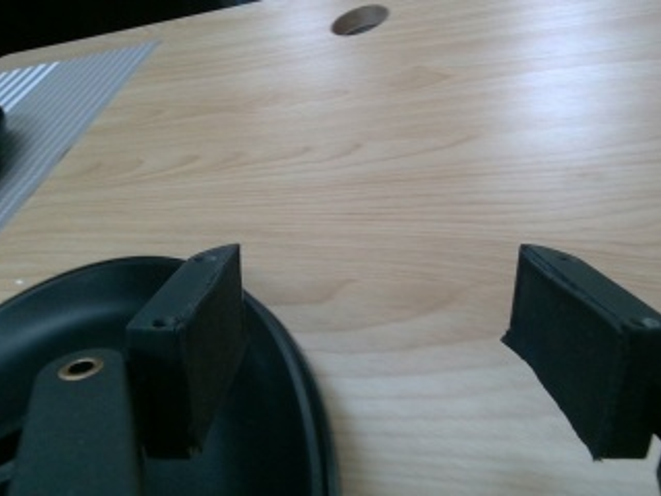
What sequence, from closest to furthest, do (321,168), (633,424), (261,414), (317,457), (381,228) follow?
(633,424)
(317,457)
(261,414)
(381,228)
(321,168)

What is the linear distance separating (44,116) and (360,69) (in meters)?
0.322

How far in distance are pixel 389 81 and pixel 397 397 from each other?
8.33 inches

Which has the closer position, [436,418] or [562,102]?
[436,418]

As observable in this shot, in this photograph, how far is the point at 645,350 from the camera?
65mm

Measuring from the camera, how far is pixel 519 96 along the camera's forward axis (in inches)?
9.78

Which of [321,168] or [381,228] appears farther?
[321,168]

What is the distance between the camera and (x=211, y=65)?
40.0 centimetres

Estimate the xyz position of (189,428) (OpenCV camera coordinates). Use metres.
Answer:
(-0.022, 0.028, 0.071)

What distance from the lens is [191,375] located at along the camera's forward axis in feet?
0.230

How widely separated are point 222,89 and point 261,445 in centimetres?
29.5

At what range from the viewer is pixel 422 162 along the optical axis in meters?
0.240

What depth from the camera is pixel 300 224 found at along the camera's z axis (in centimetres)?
23.9

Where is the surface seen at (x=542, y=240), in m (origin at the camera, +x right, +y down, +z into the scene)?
(0.090, -0.003, 0.188)

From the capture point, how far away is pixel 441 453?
15.0 centimetres

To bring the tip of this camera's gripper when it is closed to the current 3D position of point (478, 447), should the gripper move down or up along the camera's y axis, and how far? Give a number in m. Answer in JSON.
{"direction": "down", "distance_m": 0.060}

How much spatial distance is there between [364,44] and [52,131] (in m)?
0.292

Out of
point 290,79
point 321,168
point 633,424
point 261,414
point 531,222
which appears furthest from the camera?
point 290,79

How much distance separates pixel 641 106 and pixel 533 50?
80mm

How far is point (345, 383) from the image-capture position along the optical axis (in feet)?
0.578

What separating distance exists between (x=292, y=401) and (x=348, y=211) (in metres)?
0.116

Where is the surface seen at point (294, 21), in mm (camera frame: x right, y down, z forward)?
(-32, -204, 405)

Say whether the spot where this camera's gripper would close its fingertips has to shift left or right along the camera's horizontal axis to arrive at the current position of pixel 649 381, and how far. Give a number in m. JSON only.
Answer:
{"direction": "right", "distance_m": 0.036}

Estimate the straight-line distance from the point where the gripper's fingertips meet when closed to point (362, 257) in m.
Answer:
0.100

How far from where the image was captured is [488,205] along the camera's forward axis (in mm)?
208

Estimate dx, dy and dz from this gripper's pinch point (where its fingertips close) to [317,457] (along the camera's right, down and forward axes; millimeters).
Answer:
(-15, 52, 12)

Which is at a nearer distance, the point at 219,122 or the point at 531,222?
the point at 531,222
